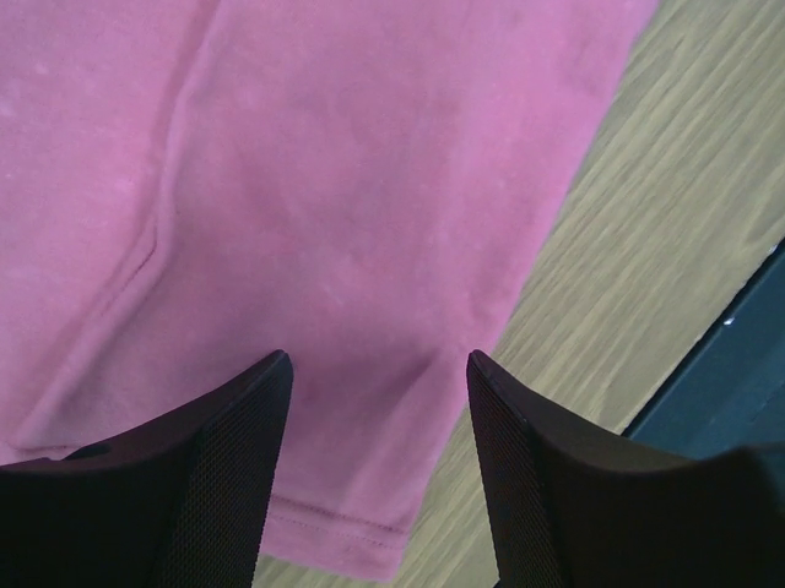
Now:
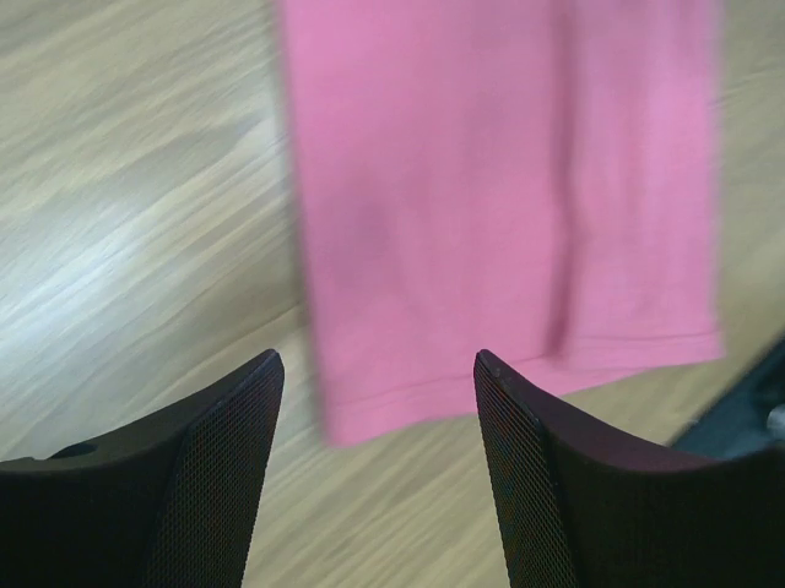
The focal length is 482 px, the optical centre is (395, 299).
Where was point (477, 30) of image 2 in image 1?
out of view
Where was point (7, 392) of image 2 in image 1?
out of view
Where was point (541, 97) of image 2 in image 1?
out of view
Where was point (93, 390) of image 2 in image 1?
out of view
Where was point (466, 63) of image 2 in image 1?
out of view
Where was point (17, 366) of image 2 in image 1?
out of view
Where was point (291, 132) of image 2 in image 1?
out of view
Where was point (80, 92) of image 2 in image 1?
out of view
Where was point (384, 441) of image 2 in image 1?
hidden
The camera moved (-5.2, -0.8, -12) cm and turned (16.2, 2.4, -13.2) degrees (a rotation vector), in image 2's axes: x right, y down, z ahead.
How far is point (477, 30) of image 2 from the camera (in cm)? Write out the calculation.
Same point in image 1: out of view, so can't triangulate
Depth ≈ 25.2 cm
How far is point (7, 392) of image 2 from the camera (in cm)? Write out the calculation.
Same point in image 1: out of view, so can't triangulate
Depth ≈ 20.0 cm
